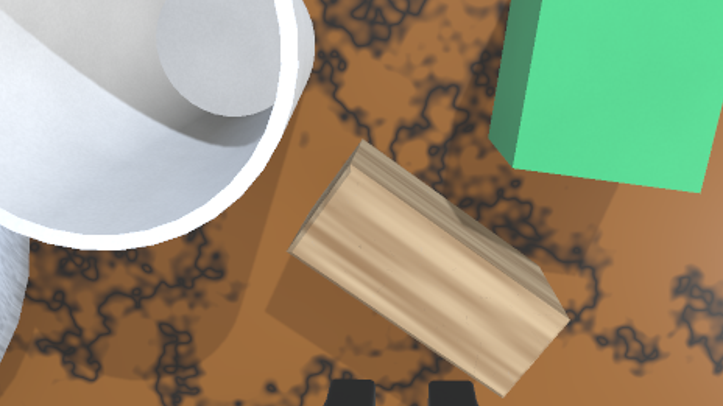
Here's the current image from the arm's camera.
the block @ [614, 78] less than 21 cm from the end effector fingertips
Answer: yes
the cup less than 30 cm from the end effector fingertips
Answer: yes
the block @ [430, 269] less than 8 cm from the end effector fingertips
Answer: yes
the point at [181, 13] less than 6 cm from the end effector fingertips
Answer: no
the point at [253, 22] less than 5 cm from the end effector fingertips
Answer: no
